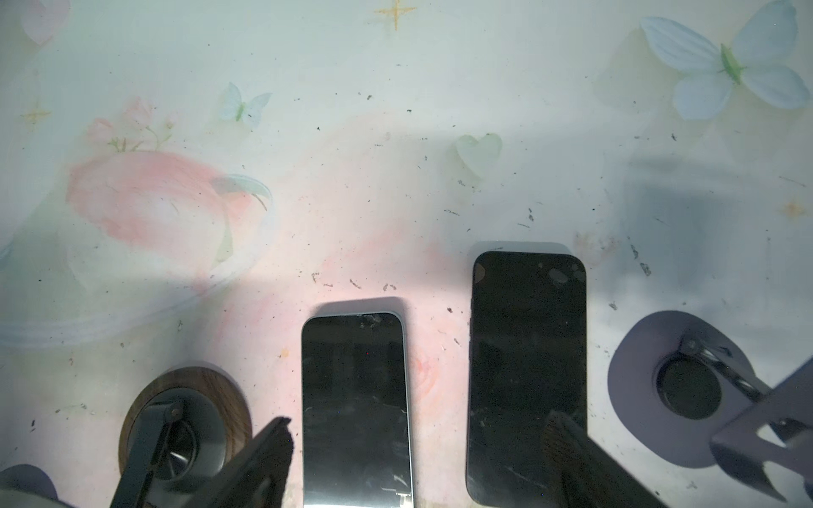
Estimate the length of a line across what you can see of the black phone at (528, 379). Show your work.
Real size ~ 7.1 cm
Edge pixels: (469, 378), (586, 381)
Apparent size = sqrt((586 - 469)**2 + (381 - 378)**2) = 117 px
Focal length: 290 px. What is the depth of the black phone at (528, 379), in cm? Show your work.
Distance = focal length * real size / apparent size = 290 * 7.1 / 117 = 17.6 cm
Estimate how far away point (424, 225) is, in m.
0.21
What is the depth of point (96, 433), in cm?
20.9
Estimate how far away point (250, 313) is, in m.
0.21
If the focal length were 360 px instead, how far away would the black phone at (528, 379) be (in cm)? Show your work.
Distance = focal length * real size / apparent size = 360 * 7.1 / 117 = 21.8 cm
